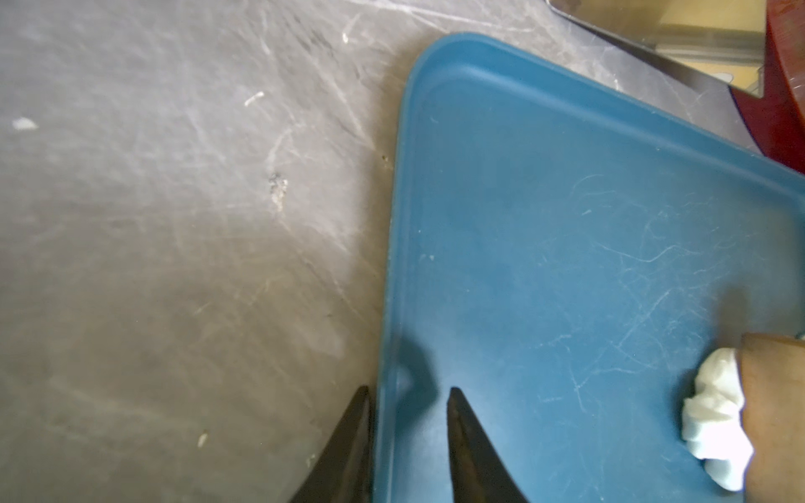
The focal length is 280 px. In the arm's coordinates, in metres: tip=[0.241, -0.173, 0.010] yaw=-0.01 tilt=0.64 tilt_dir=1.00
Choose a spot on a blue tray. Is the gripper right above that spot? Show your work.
Blue tray: at (596, 236)
Where the gripper would land: (401, 397)
Gap right in the image ≈ 0.099 m
Gap up in the image ≈ 0.055 m
Image right, in the arm's axes = (cos(yaw), sin(yaw)) = (cos(-0.01), sin(-0.01)) = (1.000, -0.010)
Image up, in the arm's axes = (-sin(yaw), cos(yaw)) = (0.010, 1.000)
Move = gap right * image right + gap up * image up = 0.099 * (1.000, -0.010) + 0.055 * (0.010, 1.000) = (0.100, 0.054) m
Goal = tip + move = (0.241, -0.173) + (0.100, 0.054) = (0.341, -0.119) m
Length of the move = sqrt(0.100^2 + 0.054^2) = 0.114 m
Lined up (within 0.02 m)? 0.114 >= 0.02, so no
